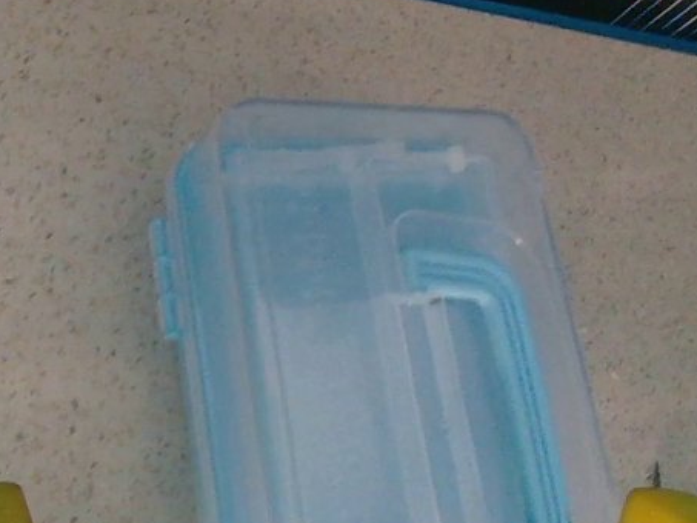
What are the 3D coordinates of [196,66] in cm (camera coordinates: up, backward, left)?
(11.3, -35.0, 8.9)

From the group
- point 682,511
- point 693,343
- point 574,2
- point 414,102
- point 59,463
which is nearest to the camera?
point 682,511

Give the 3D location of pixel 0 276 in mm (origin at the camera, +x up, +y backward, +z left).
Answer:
(-7, -273, 165)

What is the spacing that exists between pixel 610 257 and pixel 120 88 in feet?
1.144

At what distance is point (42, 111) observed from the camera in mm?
305

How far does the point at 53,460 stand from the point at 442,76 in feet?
1.117

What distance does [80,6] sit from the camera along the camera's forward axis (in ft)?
1.083

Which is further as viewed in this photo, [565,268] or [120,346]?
[565,268]

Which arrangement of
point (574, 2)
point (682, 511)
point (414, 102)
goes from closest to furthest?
point (682, 511), point (414, 102), point (574, 2)

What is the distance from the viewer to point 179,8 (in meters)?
0.356

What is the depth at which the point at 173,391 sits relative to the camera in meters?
0.291

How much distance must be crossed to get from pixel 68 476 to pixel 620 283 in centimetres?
38.1

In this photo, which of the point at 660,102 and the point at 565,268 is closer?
the point at 565,268

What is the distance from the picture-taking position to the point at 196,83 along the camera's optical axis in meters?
0.346

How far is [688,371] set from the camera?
44.6cm

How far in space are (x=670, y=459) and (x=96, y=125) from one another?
0.424m

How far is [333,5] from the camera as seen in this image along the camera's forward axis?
0.405m

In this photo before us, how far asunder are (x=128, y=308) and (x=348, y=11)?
0.248 meters

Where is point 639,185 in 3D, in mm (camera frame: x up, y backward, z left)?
(59, -482, -226)

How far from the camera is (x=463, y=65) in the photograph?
0.440 metres

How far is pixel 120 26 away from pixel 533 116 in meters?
0.290

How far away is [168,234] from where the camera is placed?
30.9 centimetres

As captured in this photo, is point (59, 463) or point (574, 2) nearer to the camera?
point (59, 463)
